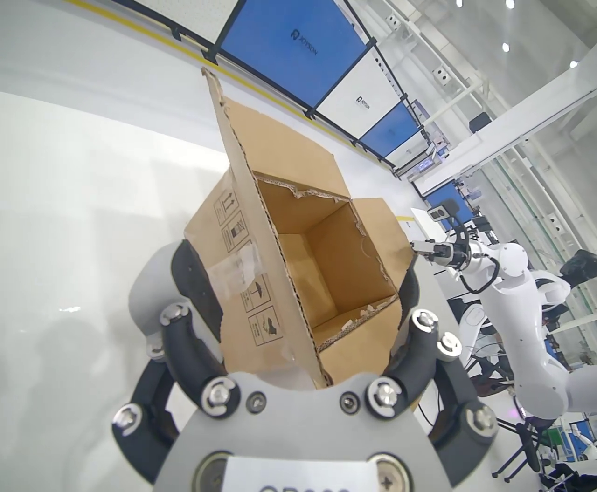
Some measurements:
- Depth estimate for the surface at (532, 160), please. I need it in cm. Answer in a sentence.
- The surface at (532, 160) is at a depth of 522.5cm.
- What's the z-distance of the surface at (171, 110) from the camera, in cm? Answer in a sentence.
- The distance between the lens and the surface at (171, 110) is 135.2cm.
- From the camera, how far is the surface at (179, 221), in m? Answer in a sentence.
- The surface at (179, 221) sits 0.364m from the camera.
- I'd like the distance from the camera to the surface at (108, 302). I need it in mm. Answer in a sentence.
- The range from the camera to the surface at (108, 302) is 250mm.
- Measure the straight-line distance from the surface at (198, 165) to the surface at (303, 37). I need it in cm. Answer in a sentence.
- From the surface at (198, 165) to the surface at (303, 37) it is 251.1cm.
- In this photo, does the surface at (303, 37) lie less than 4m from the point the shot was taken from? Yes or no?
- Yes.
